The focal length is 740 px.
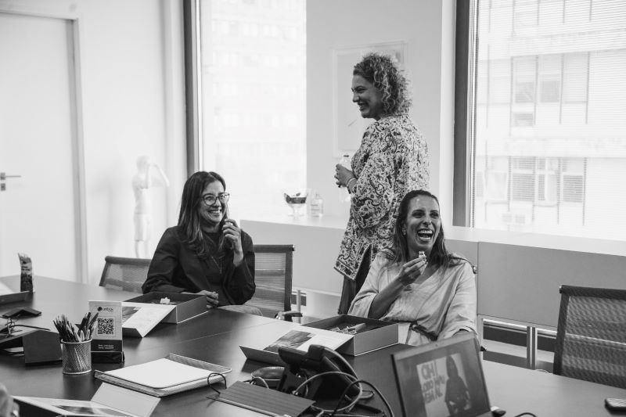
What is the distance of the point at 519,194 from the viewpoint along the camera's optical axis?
4590 millimetres

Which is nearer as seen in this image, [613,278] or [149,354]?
[149,354]

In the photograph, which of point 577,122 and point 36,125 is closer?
point 577,122

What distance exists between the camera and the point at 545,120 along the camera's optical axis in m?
4.43

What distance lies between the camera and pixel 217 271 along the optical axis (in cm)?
332

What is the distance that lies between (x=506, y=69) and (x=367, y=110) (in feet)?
4.83

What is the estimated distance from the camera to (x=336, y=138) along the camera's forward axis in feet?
17.1

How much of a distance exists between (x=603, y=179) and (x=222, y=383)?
119 inches

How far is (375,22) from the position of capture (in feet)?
16.3

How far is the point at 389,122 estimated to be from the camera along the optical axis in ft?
11.2

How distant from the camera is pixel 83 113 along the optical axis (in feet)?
18.9

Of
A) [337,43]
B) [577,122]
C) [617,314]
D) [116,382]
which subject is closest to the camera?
[116,382]

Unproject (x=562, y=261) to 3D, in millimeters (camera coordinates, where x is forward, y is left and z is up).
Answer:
(3738, -1266, -270)

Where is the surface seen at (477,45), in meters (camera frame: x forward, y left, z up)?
(4.72, -1.06, 1.04)

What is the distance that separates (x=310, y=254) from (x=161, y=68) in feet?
8.47

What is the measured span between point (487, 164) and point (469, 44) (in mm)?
782

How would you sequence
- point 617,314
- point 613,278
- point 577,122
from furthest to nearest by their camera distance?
point 577,122 > point 613,278 > point 617,314

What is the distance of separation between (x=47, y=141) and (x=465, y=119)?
3143 mm

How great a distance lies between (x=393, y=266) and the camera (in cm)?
290

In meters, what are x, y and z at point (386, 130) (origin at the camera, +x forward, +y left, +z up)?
(3.39, -0.34, 0.36)

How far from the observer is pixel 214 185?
11.0 ft

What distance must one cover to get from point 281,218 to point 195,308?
238cm

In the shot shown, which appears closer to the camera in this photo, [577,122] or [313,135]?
[577,122]
